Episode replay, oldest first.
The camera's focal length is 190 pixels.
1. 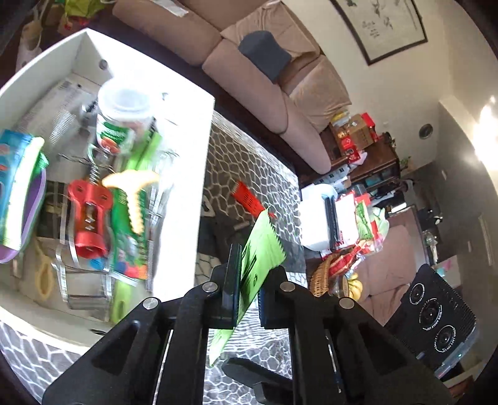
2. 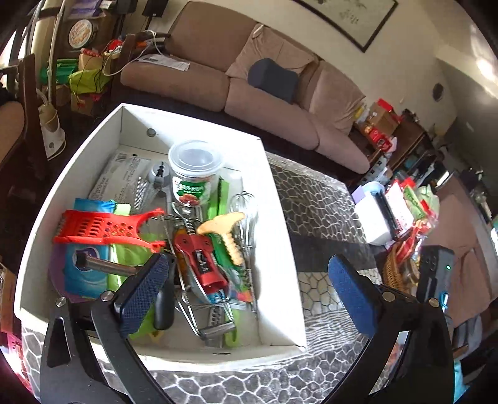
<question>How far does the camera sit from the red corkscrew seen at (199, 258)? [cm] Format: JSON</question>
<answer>{"result_cm": 23}</answer>
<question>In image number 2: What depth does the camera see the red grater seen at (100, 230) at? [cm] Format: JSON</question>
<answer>{"result_cm": 17}</answer>
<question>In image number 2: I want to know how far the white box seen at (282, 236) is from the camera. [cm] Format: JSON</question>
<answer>{"result_cm": 26}</answer>
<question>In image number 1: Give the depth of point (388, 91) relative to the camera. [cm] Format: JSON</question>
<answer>{"result_cm": 150}</answer>
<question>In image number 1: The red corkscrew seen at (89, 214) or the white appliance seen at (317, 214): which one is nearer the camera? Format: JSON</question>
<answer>{"result": "red corkscrew"}</answer>
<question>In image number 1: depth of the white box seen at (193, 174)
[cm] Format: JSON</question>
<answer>{"result_cm": 24}</answer>
